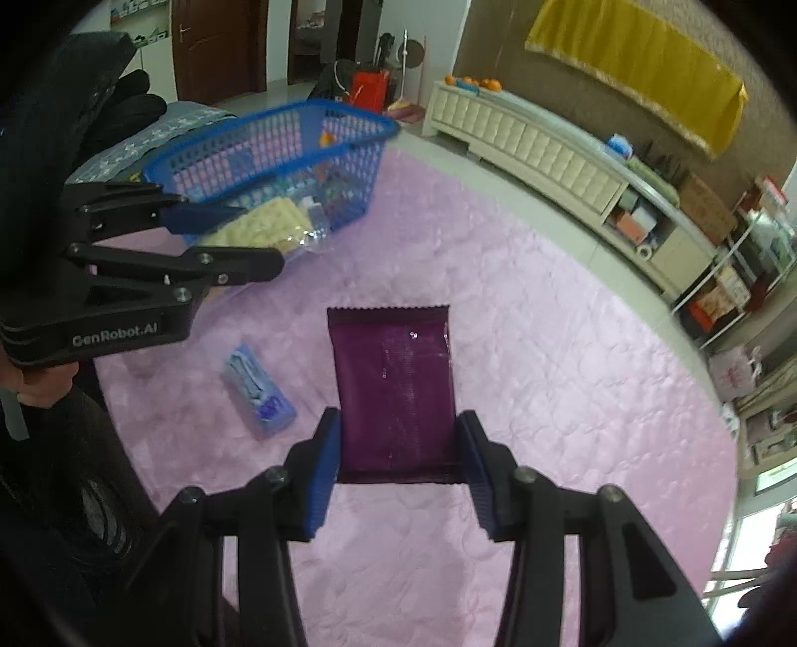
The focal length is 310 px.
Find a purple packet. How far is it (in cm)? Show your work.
Pixel: (394, 388)
Opposite edges: (390, 307), (401, 484)
Apparent span = sqrt((401 - 390)^2 + (484 - 307)^2) = 177 px
True span: about 7.0 cm
Distance from the camera = focal length * true span / apparent span = 310 * 7.0 / 177 = 12.3 cm
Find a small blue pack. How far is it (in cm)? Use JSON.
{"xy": [259, 393], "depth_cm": 21.5}
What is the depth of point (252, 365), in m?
0.22
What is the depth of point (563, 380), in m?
0.28
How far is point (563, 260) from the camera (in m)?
0.38
